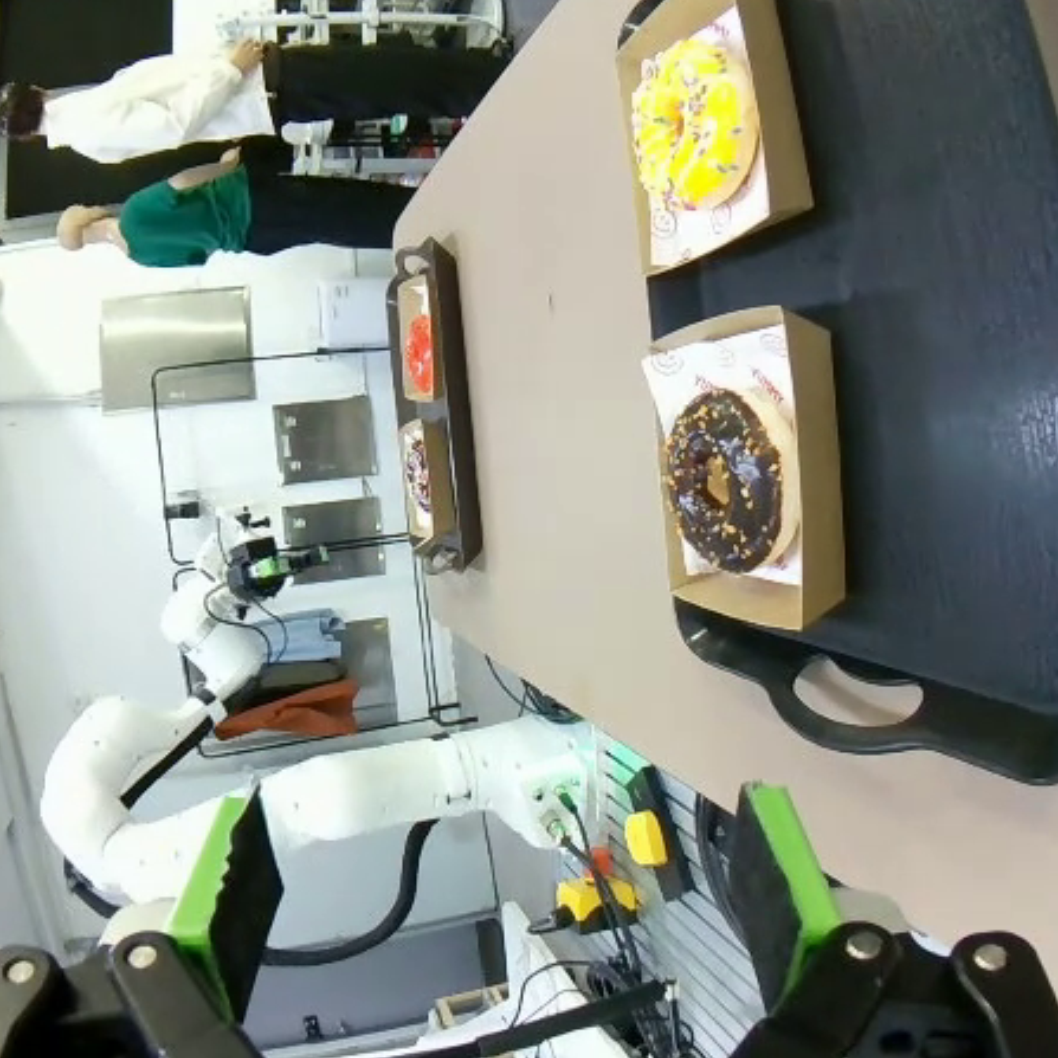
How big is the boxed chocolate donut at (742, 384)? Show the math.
Real size ≈ 14.8 cm
Edge pixels: (732, 314), (768, 624)
Apparent size = √((768 - 732)² + (624 - 314)²) = 312 px
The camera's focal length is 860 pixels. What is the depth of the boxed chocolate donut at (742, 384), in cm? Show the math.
Distance from the camera = focal length · real size / apparent size = 860 · 14.8 / 312 = 40.8 cm
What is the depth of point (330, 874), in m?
4.29
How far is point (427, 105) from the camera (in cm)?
238.3
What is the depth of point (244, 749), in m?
4.15
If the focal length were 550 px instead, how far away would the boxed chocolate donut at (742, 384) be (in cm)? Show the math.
Distance from the camera = focal length · real size / apparent size = 550 · 14.8 / 312 = 26.1 cm
